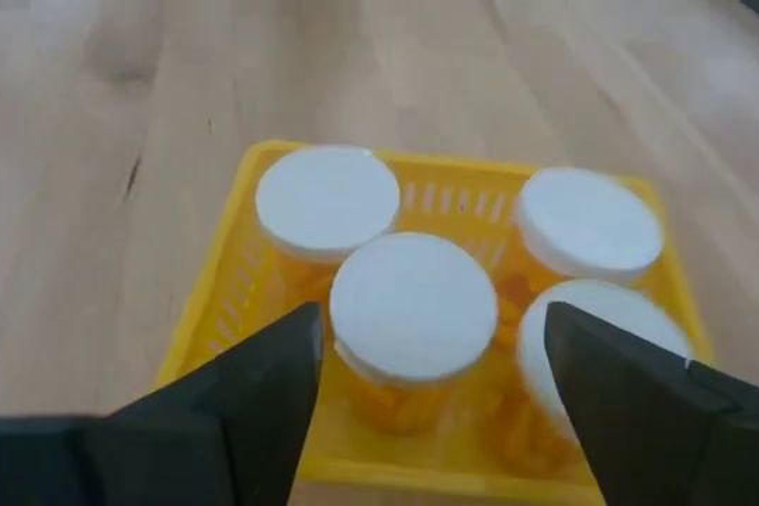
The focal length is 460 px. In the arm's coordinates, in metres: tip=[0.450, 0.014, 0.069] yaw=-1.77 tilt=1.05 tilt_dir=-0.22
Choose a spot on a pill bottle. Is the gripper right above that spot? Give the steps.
Pill bottle: pixel (533, 443)
Where the gripper would land: (433, 351)
Offset right in the picture ≈ 0.032 m
Offset up in the picture ≈ -0.013 m
Picture right, in the arm's axes = (cos(yaw), sin(yaw)) = (cos(-1.77), sin(-1.77)) = (-0.198, -0.980)
Picture up, in the arm's axes = (-sin(yaw), cos(yaw)) = (0.980, -0.198)
Move = offset right × picture right + offset up × picture up = 0.032 × (-0.198, -0.980) + (-0.013) × (0.980, -0.198) = (-0.019, -0.029) m
New position = tip + move = (0.450, 0.014) + (-0.019, -0.029) = (0.431, -0.015) m
Length of the move = √((-0.019)² + (-0.029)²) = 0.035 m
Lined up (within 0.02 m)? 0.035 ≥ 0.02, so no
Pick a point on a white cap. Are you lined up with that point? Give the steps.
White cap: pixel (328, 197)
Where the gripper would land: (433, 351)
Offset right in the picture ≈ -0.031 m
Offset up in the picture ≈ 0.050 m
Picture right, in the arm's axes = (cos(yaw), sin(yaw)) = (cos(-1.77), sin(-1.77)) = (-0.198, -0.980)
Picture up, in the arm's axes = (-sin(yaw), cos(yaw)) = (0.980, -0.198)
Move = offset right × picture right + offset up × picture up = -0.031 × (-0.198, -0.980) + 0.050 × (0.980, -0.198) = (0.055, 0.020) m
New position = tip + move = (0.450, 0.014) + (0.055, 0.020) = (0.505, 0.034) m
Length of the move = √(0.055² + 0.020²) = 0.059 m
Lined up (within 0.02 m)? 0.059 ≥ 0.02, so no
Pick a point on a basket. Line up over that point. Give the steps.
Basket: pixel (458, 191)
Where the gripper would land: (433, 351)
Offset right in the picture ≈ 0.017 m
Offset up in the picture ≈ 0.083 m
Picture right, in the arm's axes = (cos(yaw), sin(yaw)) = (cos(-1.77), sin(-1.77)) = (-0.198, -0.980)
Picture up, in the arm's axes = (-sin(yaw), cos(yaw)) = (0.980, -0.198)
Move = offset right × picture right + offset up × picture up = 0.017 × (-0.198, -0.980) + 0.083 × (0.980, -0.198) = (0.078, -0.033) m
New position = tip + move = (0.450, 0.014) + (0.078, -0.033) = (0.528, -0.019) m
Length of the move = √(0.078² + (-0.033)²) = 0.085 m
Lined up to begin with (within 0.02 m)? 0.085 ≥ 0.02, so no
